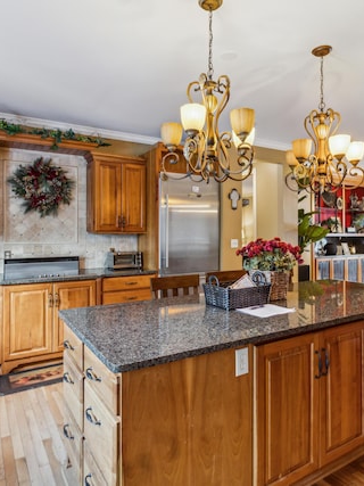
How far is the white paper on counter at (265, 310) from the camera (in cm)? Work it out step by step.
Edge pixels: (236, 310), (294, 310)
True span ≈ 32.9 cm
Apparent span = 294 - 236 = 58 px
Focal length ≈ 340 px
Depth = focal length · true span / apparent span = 340 · 32.9 / 58 = 192.9 cm
